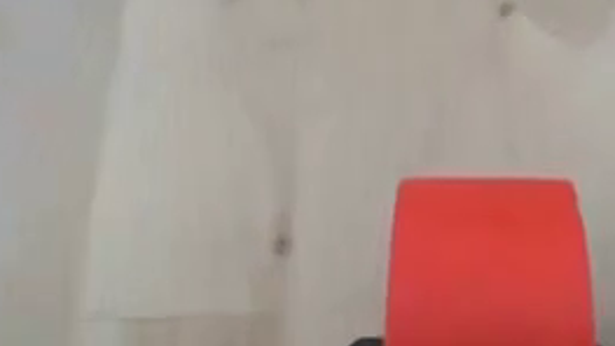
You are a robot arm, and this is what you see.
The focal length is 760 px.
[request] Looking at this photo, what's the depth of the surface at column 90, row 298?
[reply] Around 17.4 cm.
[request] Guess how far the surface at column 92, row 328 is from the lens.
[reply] Around 17.1 cm.
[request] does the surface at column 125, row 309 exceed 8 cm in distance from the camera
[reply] Yep.
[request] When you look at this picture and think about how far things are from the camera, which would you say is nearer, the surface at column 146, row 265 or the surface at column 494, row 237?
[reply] The surface at column 494, row 237.
